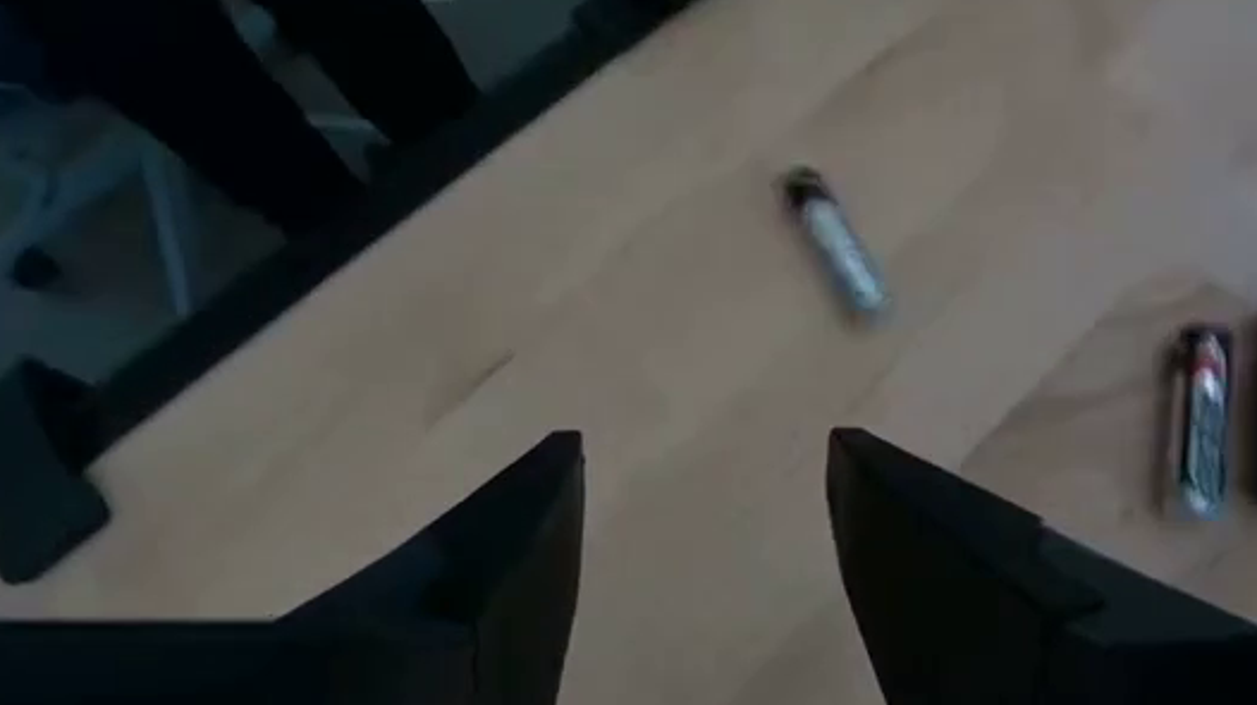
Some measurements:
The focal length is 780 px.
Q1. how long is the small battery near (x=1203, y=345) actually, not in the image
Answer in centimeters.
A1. 4.3cm

